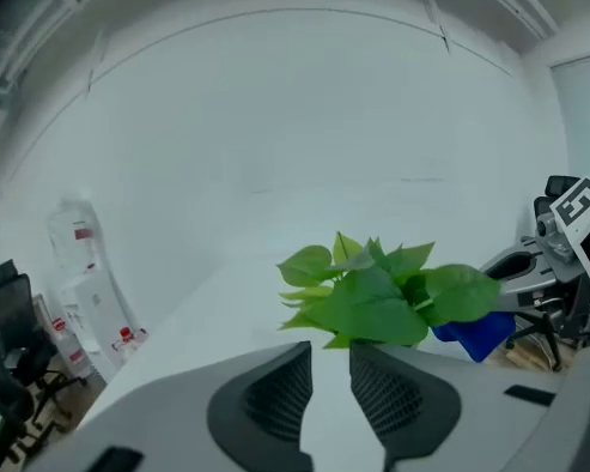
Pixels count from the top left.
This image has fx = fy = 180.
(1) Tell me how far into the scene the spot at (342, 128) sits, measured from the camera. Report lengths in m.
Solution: 0.839 meters
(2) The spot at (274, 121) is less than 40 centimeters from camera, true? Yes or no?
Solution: no
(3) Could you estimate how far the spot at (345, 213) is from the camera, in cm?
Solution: 90.5 centimeters
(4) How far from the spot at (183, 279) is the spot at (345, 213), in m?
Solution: 0.967 meters
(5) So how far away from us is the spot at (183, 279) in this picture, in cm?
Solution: 96.4 centimeters
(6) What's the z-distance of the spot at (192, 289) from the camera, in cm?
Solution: 97.2 centimeters
